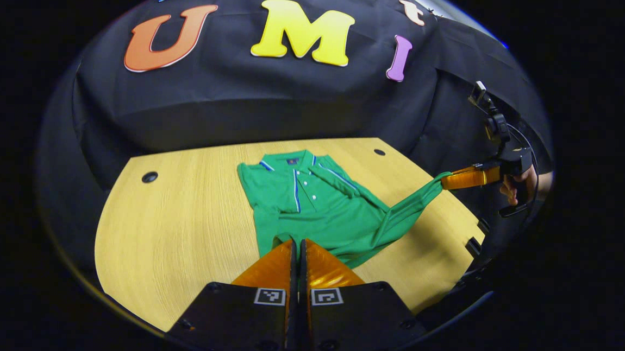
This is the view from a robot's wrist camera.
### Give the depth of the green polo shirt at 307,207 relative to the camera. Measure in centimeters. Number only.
34.9

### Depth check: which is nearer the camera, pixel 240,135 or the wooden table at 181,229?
wooden table at 181,229

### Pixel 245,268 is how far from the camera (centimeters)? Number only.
21.5

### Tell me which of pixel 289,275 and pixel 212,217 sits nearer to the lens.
pixel 289,275

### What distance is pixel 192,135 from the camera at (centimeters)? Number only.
44.8

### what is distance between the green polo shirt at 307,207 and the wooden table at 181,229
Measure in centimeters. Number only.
25.6

